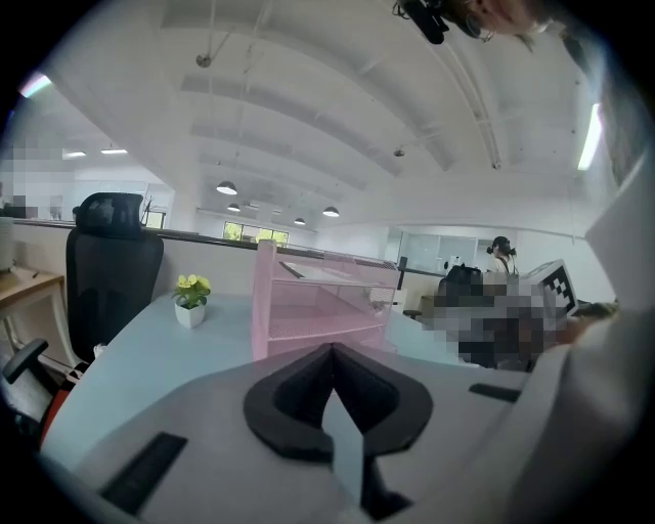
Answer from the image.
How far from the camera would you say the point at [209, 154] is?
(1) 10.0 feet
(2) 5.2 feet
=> (1)
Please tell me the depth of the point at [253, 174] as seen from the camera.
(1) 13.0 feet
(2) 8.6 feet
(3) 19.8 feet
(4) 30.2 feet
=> (1)
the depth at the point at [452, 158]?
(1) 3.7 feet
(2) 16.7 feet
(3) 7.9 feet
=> (3)
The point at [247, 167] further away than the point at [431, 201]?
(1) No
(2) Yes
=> (2)
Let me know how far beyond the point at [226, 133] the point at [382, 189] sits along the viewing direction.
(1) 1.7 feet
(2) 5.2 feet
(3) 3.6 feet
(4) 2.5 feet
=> (2)
